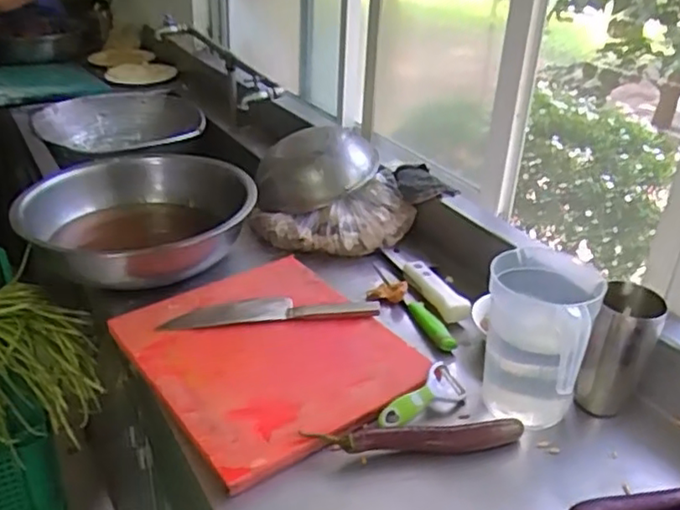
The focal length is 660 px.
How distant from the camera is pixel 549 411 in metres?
0.89

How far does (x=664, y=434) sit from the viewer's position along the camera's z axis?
85.5 centimetres

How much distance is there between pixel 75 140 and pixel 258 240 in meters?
1.11

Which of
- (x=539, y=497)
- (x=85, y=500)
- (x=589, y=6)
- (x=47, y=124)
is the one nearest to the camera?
(x=539, y=497)

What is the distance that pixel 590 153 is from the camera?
1695mm

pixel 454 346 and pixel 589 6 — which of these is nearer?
pixel 454 346

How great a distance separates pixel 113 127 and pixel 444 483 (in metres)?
1.73

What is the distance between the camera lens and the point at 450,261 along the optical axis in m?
1.23

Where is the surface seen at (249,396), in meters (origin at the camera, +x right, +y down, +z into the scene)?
(-0.123, 0.192, 0.893)

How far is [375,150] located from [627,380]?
783mm

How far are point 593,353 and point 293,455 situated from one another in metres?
0.41

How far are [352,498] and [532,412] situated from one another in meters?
0.28

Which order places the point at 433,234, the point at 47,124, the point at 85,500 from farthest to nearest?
the point at 47,124
the point at 85,500
the point at 433,234

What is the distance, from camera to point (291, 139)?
1419mm

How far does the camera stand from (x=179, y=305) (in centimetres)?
108.9

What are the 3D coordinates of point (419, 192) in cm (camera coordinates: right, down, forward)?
(15.3, -12.0, 125.9)

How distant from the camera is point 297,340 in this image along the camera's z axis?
39.96 inches

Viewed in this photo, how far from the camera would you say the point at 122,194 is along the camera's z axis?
4.466 ft

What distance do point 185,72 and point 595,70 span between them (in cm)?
152.1

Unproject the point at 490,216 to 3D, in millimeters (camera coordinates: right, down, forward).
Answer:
(286, -72, 1245)

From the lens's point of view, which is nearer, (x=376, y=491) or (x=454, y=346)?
(x=376, y=491)

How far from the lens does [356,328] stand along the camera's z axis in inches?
40.55

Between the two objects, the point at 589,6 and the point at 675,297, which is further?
the point at 589,6
